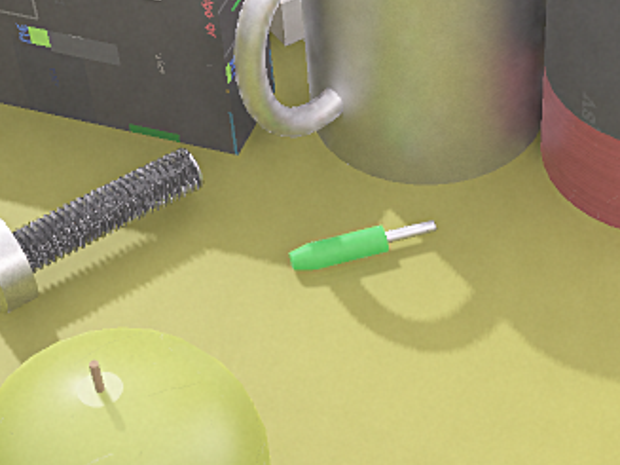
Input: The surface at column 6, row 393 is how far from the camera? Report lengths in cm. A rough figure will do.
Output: 45
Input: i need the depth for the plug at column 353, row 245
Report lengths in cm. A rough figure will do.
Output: 56
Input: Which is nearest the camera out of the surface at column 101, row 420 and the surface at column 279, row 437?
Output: surface at column 101, row 420
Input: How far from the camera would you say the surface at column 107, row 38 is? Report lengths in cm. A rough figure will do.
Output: 59
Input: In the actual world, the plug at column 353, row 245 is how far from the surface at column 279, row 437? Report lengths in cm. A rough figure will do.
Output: 8
